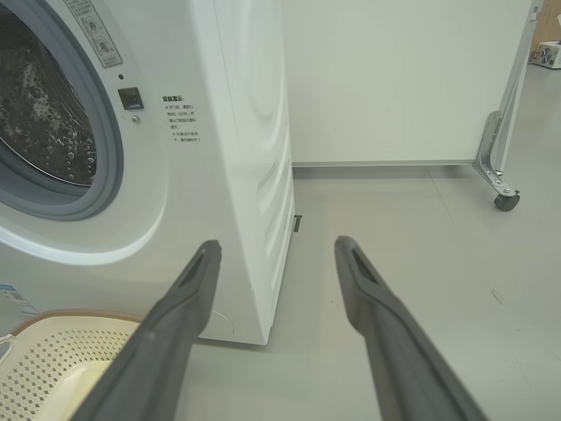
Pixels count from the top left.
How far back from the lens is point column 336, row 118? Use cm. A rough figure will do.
83 centimeters
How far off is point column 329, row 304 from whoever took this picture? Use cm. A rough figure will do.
60 centimeters
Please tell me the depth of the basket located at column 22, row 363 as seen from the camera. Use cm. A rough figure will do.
47 centimeters
